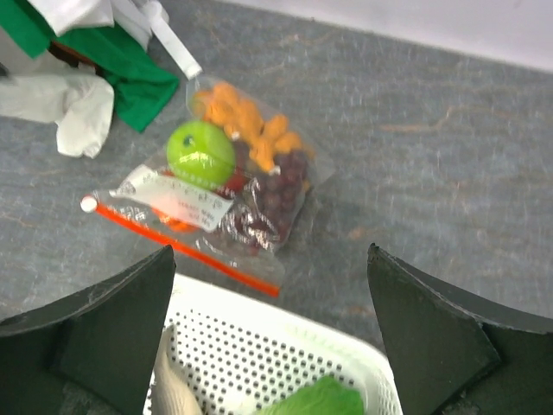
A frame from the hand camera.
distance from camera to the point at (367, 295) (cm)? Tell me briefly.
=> The range from the camera to the point at (367, 295) is 43.3 centimetres.
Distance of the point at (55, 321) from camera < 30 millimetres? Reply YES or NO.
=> NO
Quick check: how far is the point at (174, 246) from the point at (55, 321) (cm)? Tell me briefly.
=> The distance separating the point at (174, 246) and the point at (55, 321) is roughly 35.5 centimetres.
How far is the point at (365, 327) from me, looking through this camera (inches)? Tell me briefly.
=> The distance between the lens and the point at (365, 327) is 16.6 inches.
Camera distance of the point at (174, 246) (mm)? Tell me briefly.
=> The point at (174, 246) is at a depth of 417 millimetres.
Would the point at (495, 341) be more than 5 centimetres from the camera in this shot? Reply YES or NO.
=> YES
